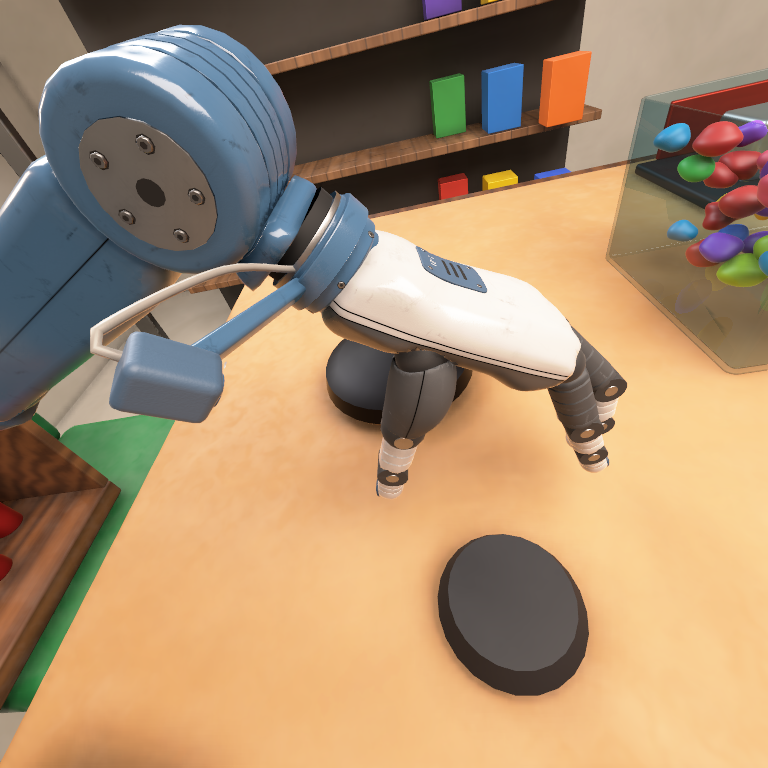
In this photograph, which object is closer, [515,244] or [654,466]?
[654,466]

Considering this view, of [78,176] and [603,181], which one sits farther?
[603,181]

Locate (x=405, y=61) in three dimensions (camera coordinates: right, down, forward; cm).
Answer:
(8.4, -125.4, 143.2)

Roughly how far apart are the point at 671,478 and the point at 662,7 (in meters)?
2.568

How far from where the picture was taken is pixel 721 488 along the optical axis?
0.323m

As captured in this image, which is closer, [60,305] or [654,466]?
[60,305]

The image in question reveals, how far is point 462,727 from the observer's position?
0.809ft

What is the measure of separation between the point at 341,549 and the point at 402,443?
0.166 meters

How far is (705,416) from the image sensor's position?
376mm

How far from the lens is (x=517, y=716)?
245 millimetres

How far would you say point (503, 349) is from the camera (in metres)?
0.190

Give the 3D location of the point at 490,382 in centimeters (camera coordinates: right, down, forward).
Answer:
(13.5, -0.2, 46.8)

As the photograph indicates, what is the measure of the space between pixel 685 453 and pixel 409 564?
0.283m

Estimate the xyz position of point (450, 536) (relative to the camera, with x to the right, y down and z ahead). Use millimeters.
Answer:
(61, 140, 339)

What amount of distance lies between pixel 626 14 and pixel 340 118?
59.16 inches

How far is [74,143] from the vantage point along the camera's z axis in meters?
0.130

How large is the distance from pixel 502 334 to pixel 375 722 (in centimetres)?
27.8

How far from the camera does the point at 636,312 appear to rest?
0.509 m

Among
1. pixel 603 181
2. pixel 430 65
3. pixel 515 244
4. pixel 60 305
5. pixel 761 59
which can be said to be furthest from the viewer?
pixel 761 59

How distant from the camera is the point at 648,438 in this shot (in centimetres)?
37.1

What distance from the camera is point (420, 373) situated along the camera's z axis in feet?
0.647

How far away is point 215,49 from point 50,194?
88 mm

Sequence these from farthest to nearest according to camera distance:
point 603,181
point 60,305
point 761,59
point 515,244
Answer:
1. point 761,59
2. point 603,181
3. point 515,244
4. point 60,305
